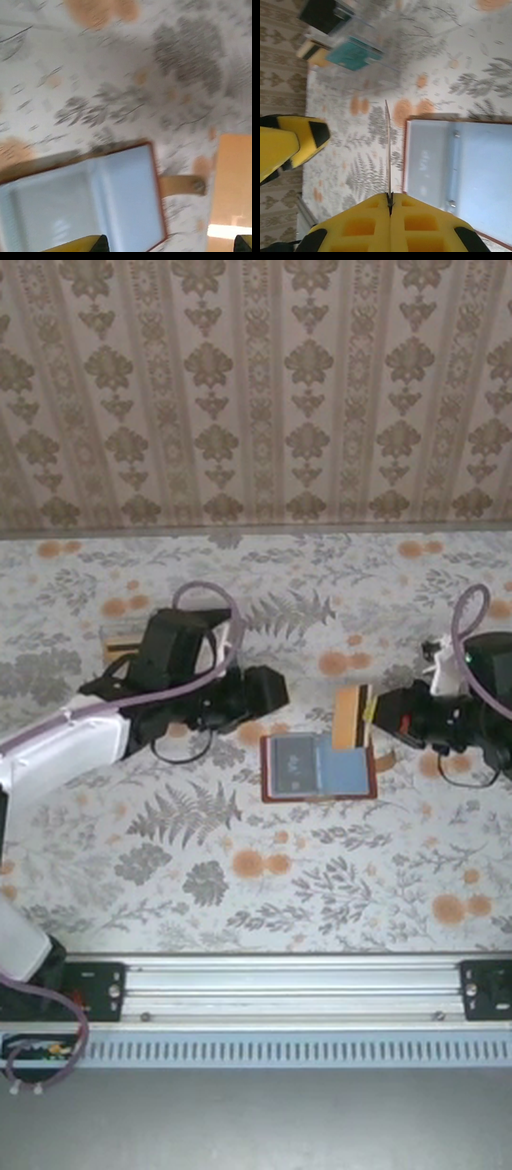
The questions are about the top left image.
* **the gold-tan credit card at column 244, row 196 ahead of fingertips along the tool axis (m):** 0.069
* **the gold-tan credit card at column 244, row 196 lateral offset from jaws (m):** 0.046 right
